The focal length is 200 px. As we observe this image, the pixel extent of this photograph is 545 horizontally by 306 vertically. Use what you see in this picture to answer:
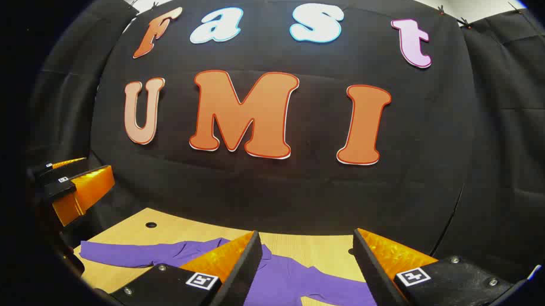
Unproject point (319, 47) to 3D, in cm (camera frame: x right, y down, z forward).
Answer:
(14.1, -39.5, 52.7)

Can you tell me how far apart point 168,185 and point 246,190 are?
355mm

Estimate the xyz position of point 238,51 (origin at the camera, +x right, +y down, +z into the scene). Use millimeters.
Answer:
(-129, -393, 566)

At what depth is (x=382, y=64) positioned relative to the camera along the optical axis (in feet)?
1.658

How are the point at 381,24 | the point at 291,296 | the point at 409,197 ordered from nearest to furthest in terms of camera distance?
the point at 291,296
the point at 381,24
the point at 409,197

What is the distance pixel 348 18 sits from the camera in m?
0.491

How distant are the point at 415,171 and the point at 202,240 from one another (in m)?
0.873

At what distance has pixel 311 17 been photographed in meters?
0.514

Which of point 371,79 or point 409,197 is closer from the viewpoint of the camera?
point 371,79

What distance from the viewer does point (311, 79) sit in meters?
0.547

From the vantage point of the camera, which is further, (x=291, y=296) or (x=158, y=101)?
(x=158, y=101)

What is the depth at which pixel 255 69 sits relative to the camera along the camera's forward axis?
565 mm

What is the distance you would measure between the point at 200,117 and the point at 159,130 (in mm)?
209

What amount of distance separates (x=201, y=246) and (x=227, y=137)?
0.443 m

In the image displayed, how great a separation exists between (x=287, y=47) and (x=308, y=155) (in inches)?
16.33

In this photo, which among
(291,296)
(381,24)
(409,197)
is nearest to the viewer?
(291,296)

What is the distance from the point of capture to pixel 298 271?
0.483 m

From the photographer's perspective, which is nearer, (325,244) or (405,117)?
(405,117)

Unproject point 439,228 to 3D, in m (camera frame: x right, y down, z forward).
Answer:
(0.826, 0.453, 0.616)

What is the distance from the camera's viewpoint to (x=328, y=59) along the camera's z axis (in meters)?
0.530

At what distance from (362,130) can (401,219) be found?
0.493 m

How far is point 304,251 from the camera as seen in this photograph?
60.8 cm

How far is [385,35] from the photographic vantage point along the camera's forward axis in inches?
19.03
